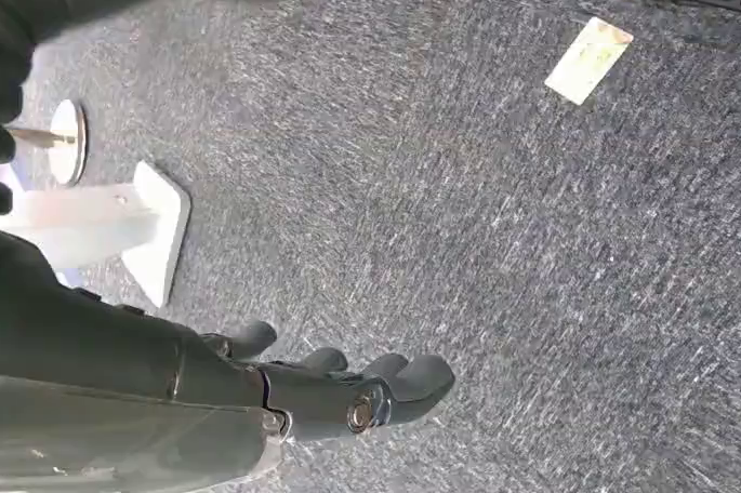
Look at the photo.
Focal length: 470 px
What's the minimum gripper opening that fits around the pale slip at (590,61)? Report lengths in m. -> around 0.056 m
